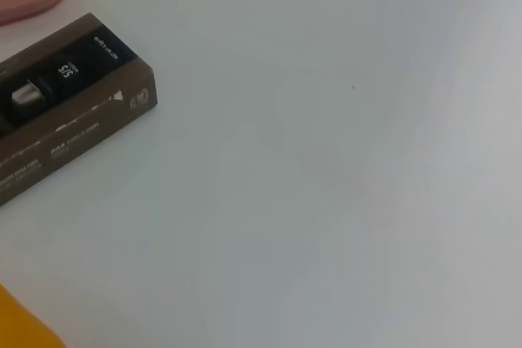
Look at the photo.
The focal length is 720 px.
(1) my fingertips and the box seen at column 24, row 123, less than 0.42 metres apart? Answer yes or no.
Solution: Yes.
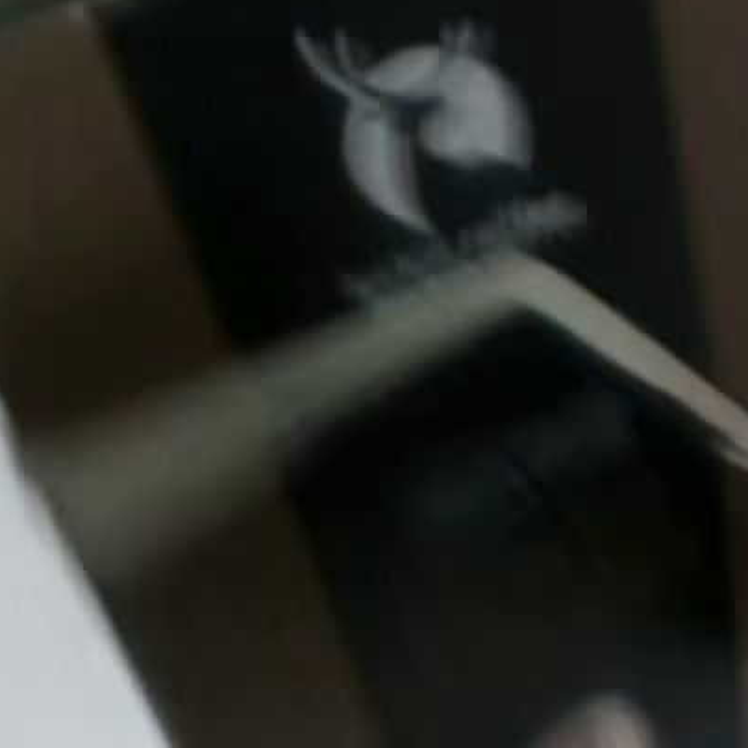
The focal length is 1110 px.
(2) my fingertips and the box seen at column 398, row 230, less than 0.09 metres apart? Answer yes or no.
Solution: Yes.
